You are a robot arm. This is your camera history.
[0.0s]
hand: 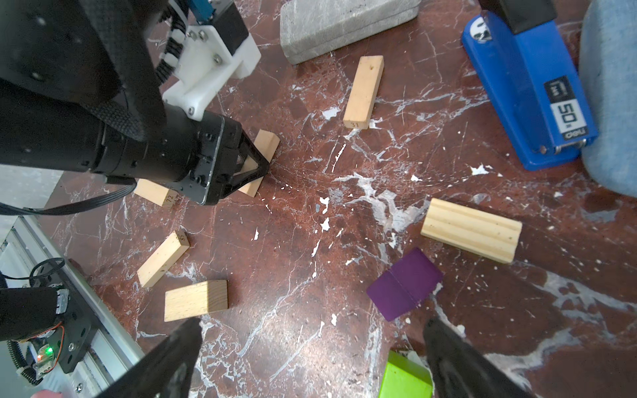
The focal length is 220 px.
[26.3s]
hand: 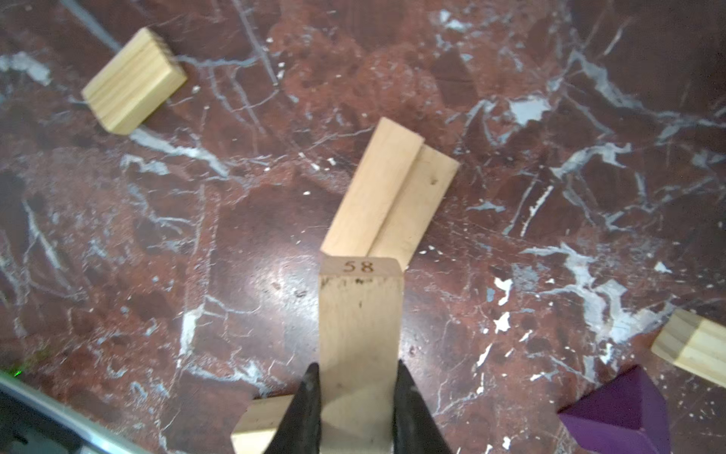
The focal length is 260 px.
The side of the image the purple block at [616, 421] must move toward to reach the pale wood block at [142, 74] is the left.
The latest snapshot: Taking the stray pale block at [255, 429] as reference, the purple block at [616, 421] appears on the right side in the photo.
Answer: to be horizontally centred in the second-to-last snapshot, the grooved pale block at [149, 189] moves right.
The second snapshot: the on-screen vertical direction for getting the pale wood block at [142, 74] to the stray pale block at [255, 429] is down
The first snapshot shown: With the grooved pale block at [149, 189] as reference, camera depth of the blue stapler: closer.
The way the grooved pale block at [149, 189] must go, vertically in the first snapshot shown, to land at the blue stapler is up.
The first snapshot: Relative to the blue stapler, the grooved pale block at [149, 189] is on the left in the image.
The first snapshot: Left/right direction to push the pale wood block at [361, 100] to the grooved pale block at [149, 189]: left.
